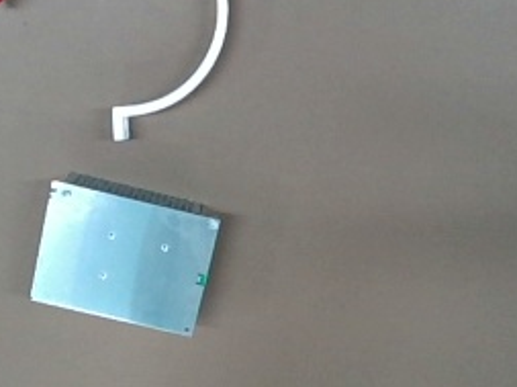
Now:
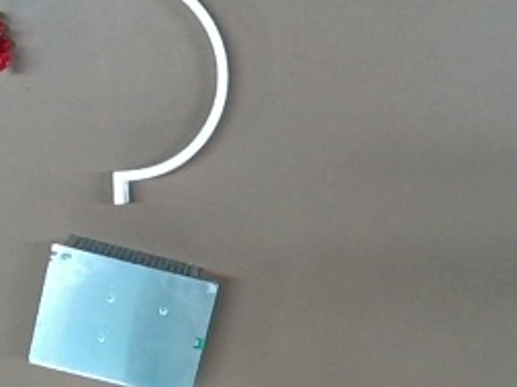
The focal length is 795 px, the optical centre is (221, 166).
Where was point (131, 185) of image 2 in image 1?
[131, 120]
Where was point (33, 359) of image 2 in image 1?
[35, 296]
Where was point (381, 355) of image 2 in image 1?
[384, 290]
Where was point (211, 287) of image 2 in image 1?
[213, 223]
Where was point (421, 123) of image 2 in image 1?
[427, 55]
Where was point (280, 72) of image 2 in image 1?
[282, 4]
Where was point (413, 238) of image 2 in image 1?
[418, 173]
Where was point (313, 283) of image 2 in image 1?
[316, 219]
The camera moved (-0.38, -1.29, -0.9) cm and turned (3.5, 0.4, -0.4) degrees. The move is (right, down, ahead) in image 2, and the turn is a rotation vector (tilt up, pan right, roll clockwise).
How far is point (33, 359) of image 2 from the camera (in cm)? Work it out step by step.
In image 1: (35, 296)
Lens distortion: small
Corrected for the turn = (35, 296) rotated by (-3.5, -0.4, 0.4) degrees = (26, 345)
Disparity in y = 345 - 359 = -14 px
Pixels from centre = 345 - 166 = 179 px
Depth = (focal length * move down - pixels from centre * move ahead) / disparity = (795 * (-1.29) - 179 * (-0.9)) / (-14) = (-1025.55 - (-161.1)) / (-14) = -864.45 / (-14) = 61.7 cm
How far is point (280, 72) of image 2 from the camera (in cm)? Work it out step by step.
In image 1: (282, 4)
Lens distortion: small
Corrected for the turn = (282, 4) rotated by (-3.5, -0.4, 0.4) degrees = (277, 54)
Disparity in y = 54 - 72 = -18 px
Pixels from centre = 54 - 166 = -112 px
Depth = (focal length * move down - pixels from centre * move ahead) / disparity = (795 * (-1.29) - (-112) * (-0.9)) / (-18) = (-1025.55 - 100.8) / (-18) = -1126.35 / (-18) = 62.6 cm
